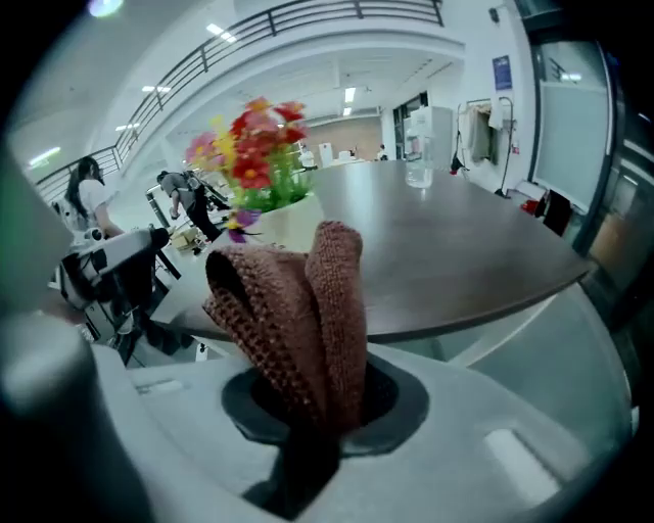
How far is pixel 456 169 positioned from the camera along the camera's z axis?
1.767 m

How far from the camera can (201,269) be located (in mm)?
253
